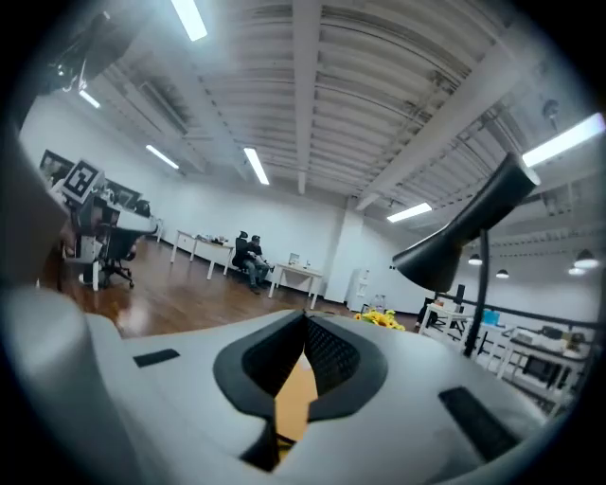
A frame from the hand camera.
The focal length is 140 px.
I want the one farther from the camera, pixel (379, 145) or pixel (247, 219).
Pixel (247, 219)
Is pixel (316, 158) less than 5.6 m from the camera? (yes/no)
Yes
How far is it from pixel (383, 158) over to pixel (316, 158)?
1.24 m
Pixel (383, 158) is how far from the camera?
2.01 m
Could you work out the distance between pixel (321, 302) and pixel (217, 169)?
4.88 m
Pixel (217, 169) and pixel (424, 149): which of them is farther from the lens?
Pixel (217, 169)
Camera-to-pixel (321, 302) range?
3.30 m
